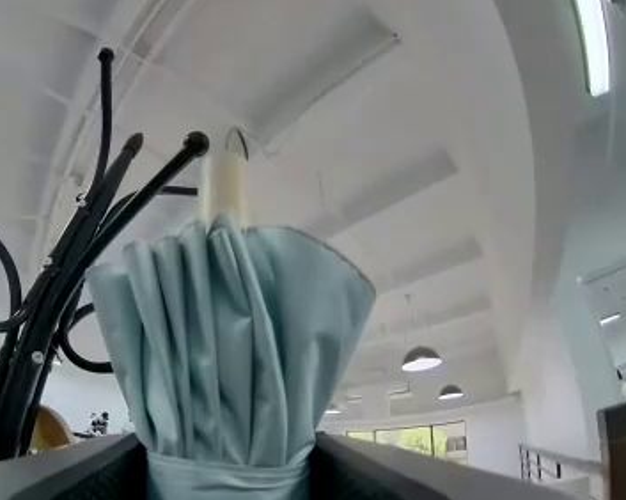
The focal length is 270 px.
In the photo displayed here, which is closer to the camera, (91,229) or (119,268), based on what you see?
(119,268)

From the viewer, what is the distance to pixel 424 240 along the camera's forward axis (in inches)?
143.95

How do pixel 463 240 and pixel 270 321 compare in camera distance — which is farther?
pixel 463 240

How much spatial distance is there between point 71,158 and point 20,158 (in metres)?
0.72

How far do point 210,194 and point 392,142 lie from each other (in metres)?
2.89

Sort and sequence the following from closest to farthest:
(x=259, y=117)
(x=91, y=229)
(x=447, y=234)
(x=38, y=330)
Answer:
(x=38, y=330) < (x=91, y=229) < (x=259, y=117) < (x=447, y=234)

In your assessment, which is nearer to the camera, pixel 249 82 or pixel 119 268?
pixel 119 268

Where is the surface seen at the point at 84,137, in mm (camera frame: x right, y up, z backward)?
(-1831, 1087, -1728)

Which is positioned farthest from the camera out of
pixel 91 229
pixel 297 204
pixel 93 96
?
pixel 297 204

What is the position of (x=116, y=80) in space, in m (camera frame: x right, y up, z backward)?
(-1.334, 1.370, -1.556)

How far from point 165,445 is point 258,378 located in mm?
31

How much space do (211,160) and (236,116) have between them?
246.8 centimetres

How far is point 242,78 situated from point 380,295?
3.43 metres

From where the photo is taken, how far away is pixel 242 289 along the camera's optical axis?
0.07 m

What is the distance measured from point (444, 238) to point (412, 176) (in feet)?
3.59

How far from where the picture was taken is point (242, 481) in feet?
0.18

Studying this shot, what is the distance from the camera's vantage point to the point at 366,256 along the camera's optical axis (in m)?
3.78

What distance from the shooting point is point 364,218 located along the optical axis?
3351 mm

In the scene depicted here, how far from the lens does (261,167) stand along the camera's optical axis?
2.58 m

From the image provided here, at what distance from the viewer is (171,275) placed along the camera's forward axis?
0.06 m

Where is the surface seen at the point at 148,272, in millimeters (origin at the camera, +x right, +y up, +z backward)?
(-42, -4, -60)

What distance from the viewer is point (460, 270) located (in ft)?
13.17

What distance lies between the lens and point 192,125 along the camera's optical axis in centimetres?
216.4
